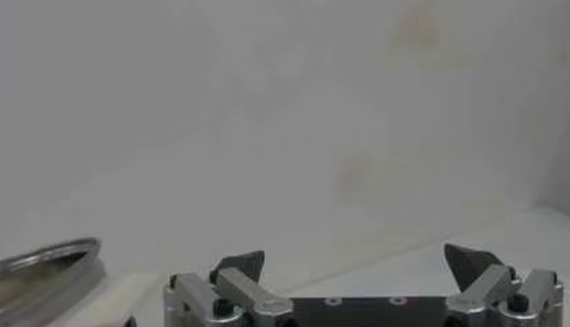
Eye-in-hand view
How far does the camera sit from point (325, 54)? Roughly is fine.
That's 66 centimeters.
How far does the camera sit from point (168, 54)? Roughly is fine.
That's 66 centimeters.
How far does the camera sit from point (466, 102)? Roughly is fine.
That's 67 centimeters.
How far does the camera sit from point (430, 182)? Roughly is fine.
That's 69 centimeters.
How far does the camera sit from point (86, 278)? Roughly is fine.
That's 32 centimeters.
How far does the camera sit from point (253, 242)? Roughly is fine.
That's 70 centimeters.
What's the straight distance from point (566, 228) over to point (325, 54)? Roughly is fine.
Around 43 centimeters.
